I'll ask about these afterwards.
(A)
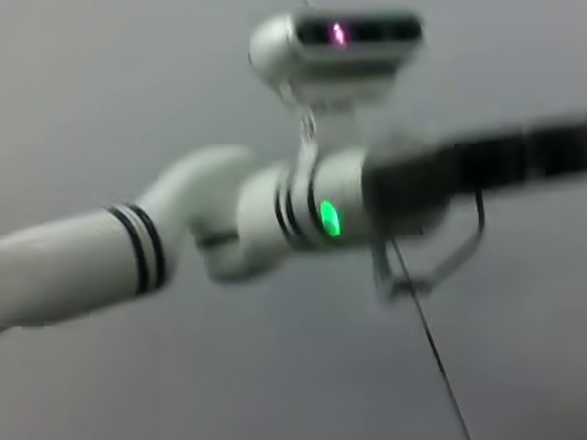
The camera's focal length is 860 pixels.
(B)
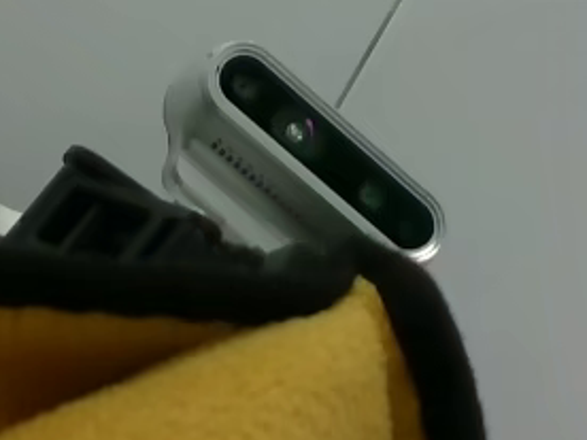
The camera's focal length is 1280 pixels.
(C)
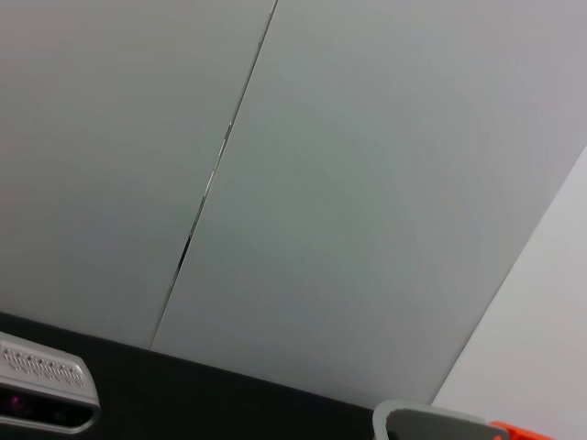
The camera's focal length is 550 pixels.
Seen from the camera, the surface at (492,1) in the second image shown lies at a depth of 77.5 cm.
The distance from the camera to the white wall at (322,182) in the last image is 65.5 cm.
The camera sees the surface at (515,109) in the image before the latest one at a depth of 78.5 cm.
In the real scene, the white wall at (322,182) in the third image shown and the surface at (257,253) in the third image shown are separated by 11.8 cm, point to point.
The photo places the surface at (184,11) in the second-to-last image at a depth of 71.6 cm.
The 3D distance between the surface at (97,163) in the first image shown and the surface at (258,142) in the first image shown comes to 13.6 cm.
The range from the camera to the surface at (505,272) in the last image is 76.7 cm.
